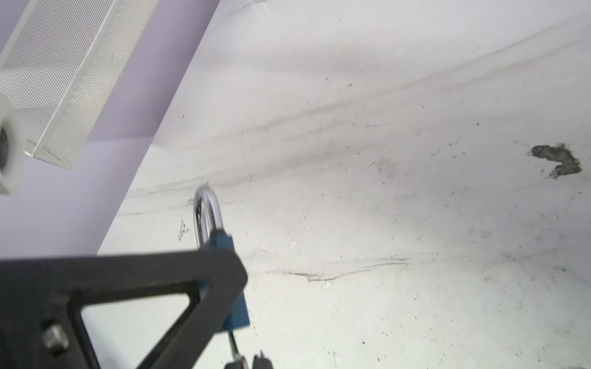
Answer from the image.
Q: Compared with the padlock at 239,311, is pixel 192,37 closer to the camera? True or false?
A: false
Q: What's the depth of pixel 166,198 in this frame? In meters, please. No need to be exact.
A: 0.45 m
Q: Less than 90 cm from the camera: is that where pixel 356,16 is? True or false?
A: true
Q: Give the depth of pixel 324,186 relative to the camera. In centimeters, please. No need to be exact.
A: 35 cm
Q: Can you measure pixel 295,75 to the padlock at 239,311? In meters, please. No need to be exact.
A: 0.37 m
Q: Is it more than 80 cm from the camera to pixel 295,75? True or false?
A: false
